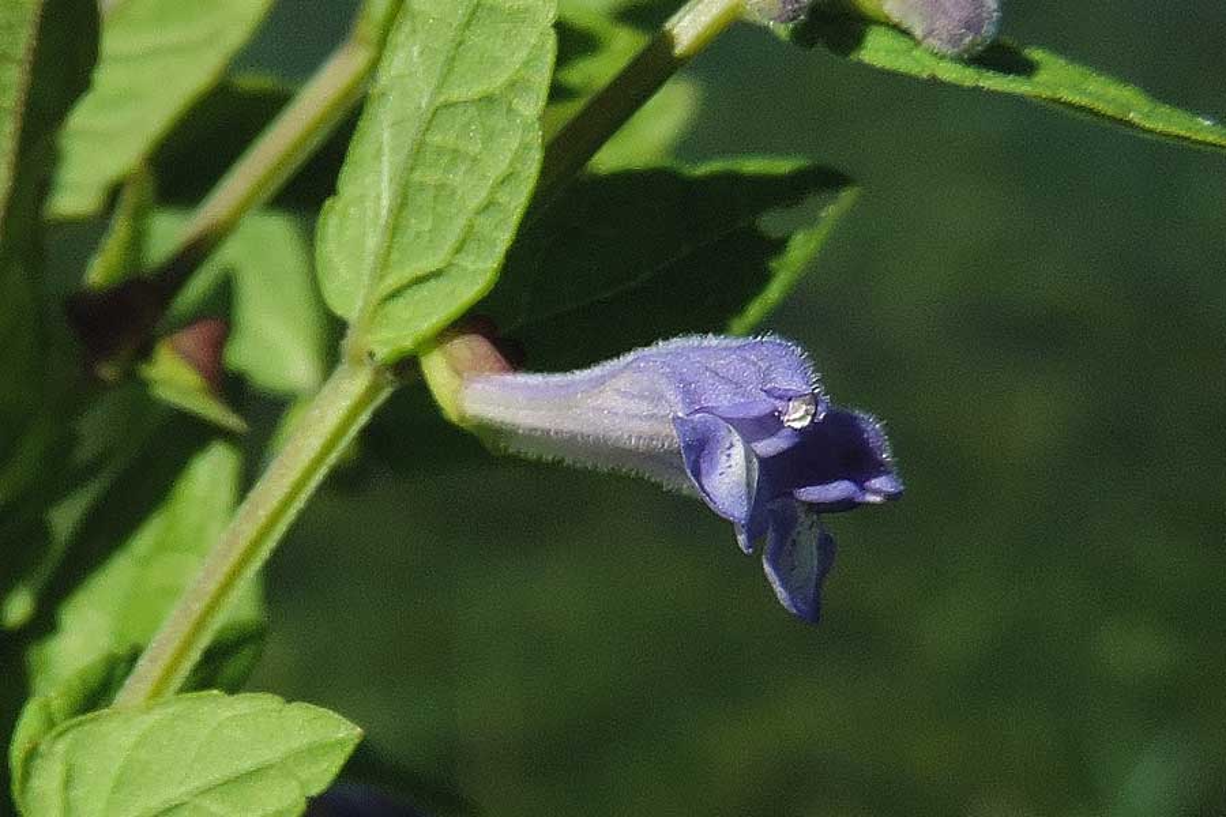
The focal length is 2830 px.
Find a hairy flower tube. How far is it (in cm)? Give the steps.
Location: (696, 437)
Edge pixels: (422, 360), (897, 494)
Span in pixels = √((897 - 422)² + (494 - 360)²) = 494 px
Physical span ≈ 1.9 cm
Distance = focal length × physical span / span in pixels = 2830 × 1.9 / 494 = 10.9 cm
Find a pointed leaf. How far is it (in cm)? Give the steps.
Location: (146, 573)
Edge pixels: (37, 693), (239, 459)
Span in pixels = √((239 - 37)² + (693 - 459)²) = 309 px
Physical span ≈ 1.5 cm
Distance = focal length × physical span / span in pixels = 2830 × 1.5 / 309 = 13.7 cm
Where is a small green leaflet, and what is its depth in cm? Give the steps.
Location: (664, 256)
Edge pixels: (484, 311), (854, 194)
Span in pixels = √((854 - 484)² + (311 - 194)²) = 388 px
Physical span ≈ 1.8 cm
Distance = focal length × physical span / span in pixels = 2830 × 1.8 / 388 = 13.1 cm
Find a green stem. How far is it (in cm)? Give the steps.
Location: (256, 529)
Edge pixels: (131, 706), (371, 368)
Span in pixels = √((371 - 131)² + (706 - 368)²) = 415 px
Physical span ≈ 1.7 cm
Distance = focal length × physical span / span in pixels = 2830 × 1.7 / 415 = 11.6 cm
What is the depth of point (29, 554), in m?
0.135
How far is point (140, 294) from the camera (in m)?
0.135
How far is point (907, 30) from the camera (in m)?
0.116
